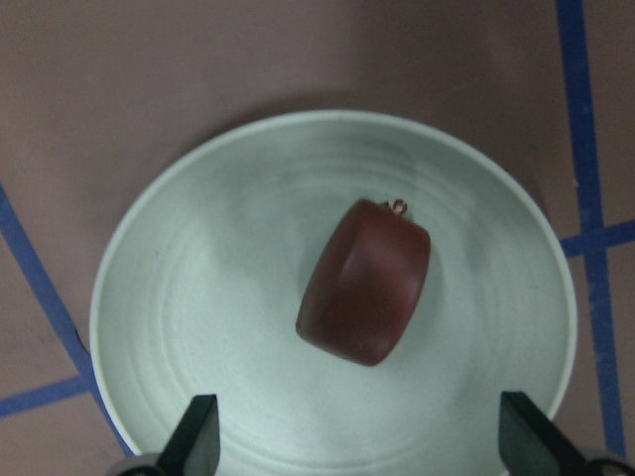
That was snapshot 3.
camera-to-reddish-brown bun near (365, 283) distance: 16 cm
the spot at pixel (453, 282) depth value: 20 cm
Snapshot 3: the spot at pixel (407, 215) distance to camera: 19 cm
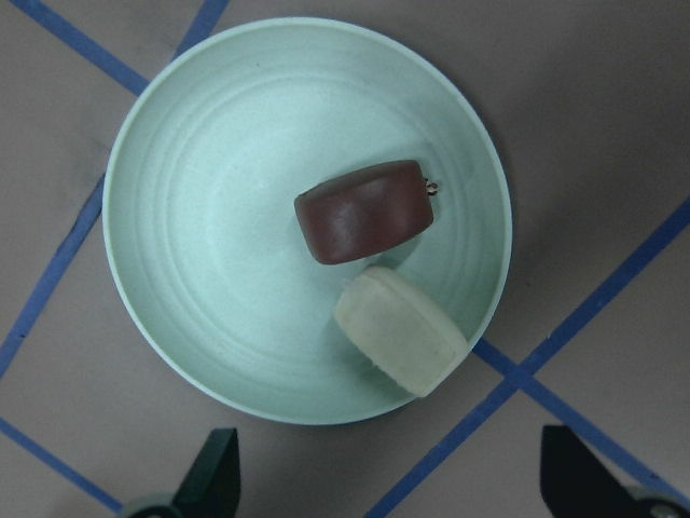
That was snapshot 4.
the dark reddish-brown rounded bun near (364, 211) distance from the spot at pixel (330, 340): 9 cm
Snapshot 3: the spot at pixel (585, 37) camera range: 18 cm
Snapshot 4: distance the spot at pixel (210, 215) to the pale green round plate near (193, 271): 3 cm
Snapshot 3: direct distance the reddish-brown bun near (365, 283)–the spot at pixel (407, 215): 4 cm
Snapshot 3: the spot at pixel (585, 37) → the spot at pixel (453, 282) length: 11 cm
